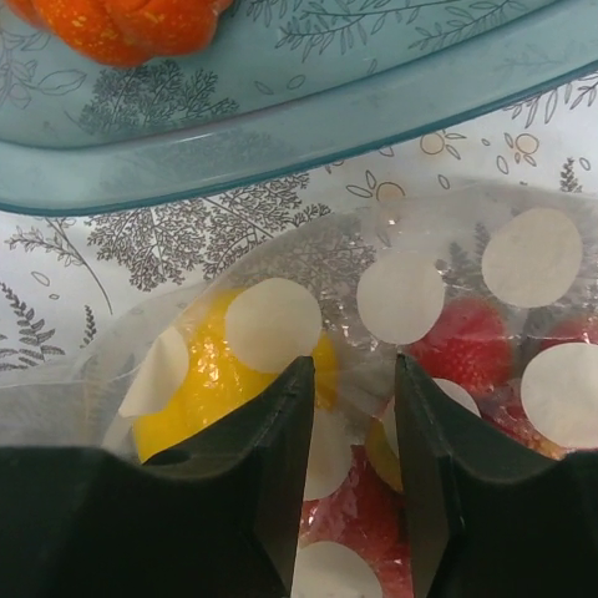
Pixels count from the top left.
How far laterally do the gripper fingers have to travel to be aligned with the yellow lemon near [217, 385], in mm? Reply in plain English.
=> The side-to-side move that centers the gripper on the yellow lemon near [217, 385] is 41 mm left.
